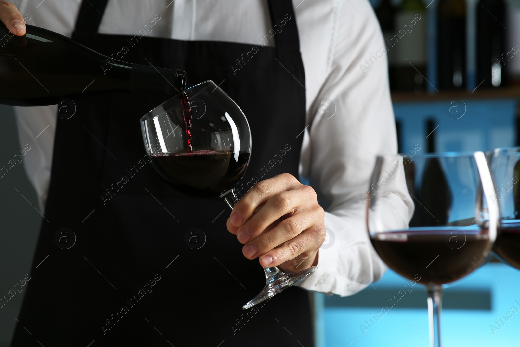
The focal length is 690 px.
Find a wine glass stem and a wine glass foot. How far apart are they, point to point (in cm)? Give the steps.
Wine glass stem: at (231, 204), depth ≈ 65.1 cm
Wine glass foot: at (278, 284), depth ≈ 61.4 cm
Gap in the image plane ≈ 8.3 cm
Depth gap = 65.1 - 61.4 = 3.7 cm
Total distance = sqrt(gap in the image plane^2 + depth gap^2) = sqrt(8.3^2 + 3.7^2) = 9.1 cm
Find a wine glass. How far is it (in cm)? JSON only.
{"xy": [206, 155], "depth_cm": 59.2}
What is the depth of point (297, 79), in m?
0.823
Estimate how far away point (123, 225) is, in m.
0.786
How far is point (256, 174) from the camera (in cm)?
81.0
